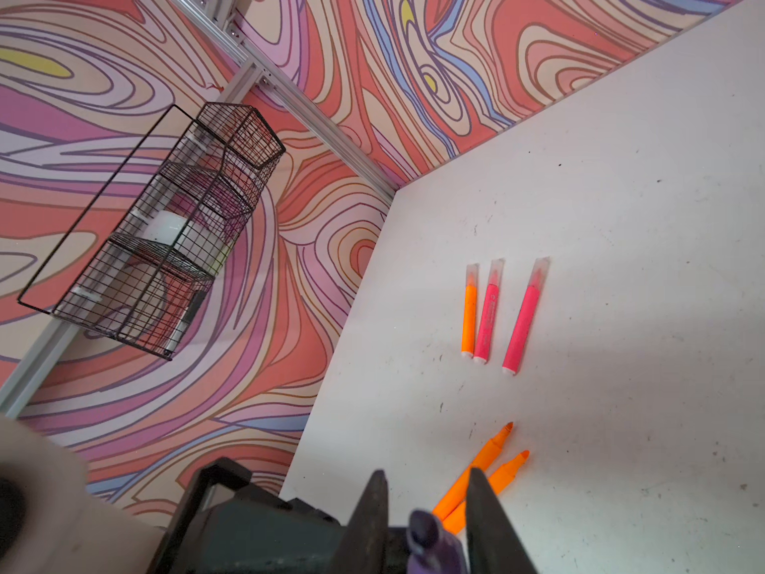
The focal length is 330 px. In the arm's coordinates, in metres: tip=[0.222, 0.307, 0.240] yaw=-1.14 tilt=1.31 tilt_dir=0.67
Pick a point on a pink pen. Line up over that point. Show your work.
Pink pen: at (525, 317)
Spot straight below the gripper: (663, 571)
Error right in the picture ≈ -0.043 m
Error up in the picture ≈ 0.216 m
Picture right, in the arm's axes = (cos(yaw), sin(yaw)) = (cos(-1.14), sin(-1.14)) = (0.418, -0.909)
Picture up, in the arm's axes = (-sin(yaw), cos(yaw)) = (0.909, 0.418)
Move = error right × picture right + error up × picture up = -0.043 × (0.418, -0.909) + 0.216 × (0.909, 0.418) = (0.178, 0.129) m
Target = tip + move = (0.222, 0.307) + (0.178, 0.129) = (0.400, 0.436) m
Length of the move = √(0.178² + 0.129²) = 0.220 m
Already lined up (within 0.02 m)? 0.220 ≥ 0.02, so no
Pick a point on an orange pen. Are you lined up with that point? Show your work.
Orange pen: at (492, 448)
Spot straight below the gripper: (663, 571)
Error right in the picture ≈ -0.109 m
Error up in the picture ≈ 0.096 m
Picture right, in the arm's axes = (cos(yaw), sin(yaw)) = (cos(-1.14), sin(-1.14)) = (0.418, -0.909)
Picture up, in the arm's axes = (-sin(yaw), cos(yaw)) = (0.909, 0.418)
Move = error right × picture right + error up × picture up = -0.109 × (0.418, -0.909) + 0.096 × (0.909, 0.418) = (0.042, 0.139) m
Target = tip + move = (0.222, 0.307) + (0.042, 0.139) = (0.264, 0.446) m
Length of the move = √(0.042² + 0.139²) = 0.145 m
Lined up (within 0.02 m)? 0.145 ≥ 0.02, so no
